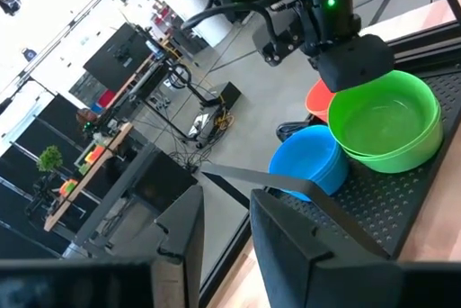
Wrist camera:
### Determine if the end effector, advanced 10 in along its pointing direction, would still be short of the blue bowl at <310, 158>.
Yes.

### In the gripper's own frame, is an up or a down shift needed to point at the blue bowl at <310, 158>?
down

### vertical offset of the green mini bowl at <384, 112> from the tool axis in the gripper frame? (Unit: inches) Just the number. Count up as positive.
-1.4

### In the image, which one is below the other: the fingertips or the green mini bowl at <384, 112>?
The fingertips.

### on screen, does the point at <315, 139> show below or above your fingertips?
Above.

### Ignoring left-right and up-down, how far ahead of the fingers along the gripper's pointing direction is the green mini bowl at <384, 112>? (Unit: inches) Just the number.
12.4

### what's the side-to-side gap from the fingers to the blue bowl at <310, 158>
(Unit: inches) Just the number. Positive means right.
6.8

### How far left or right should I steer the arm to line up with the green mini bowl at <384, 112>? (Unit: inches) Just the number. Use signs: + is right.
9.9

